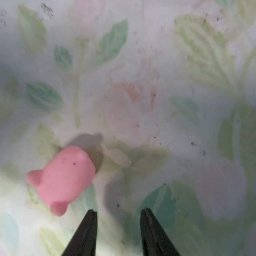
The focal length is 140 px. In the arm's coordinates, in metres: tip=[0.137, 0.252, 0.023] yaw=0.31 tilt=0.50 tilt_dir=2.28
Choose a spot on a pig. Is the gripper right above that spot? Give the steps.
Pig: pixel (65, 177)
Going straight down, the gripper lands at: (119, 203)
Offset right in the picture: about -0.032 m
Offset up in the picture: about 0.023 m
Picture right, in the arm's axes = (cos(yaw), sin(yaw)) = (cos(0.31), sin(0.31)) = (0.952, 0.305)
Picture up, in the arm's axes = (-sin(yaw), cos(yaw)) = (-0.305, 0.952)
Move = offset right * picture right + offset up * picture up = -0.032 * (0.952, 0.305) + 0.023 * (-0.305, 0.952) = (-0.037, 0.012) m
New position = tip + move = (0.137, 0.252) + (-0.037, 0.012) = (0.100, 0.264) m
Length of the move = sqrt((-0.037)^2 + 0.012^2) = 0.039 m
Lined up (within 0.02 m)? 0.039 >= 0.02, so no
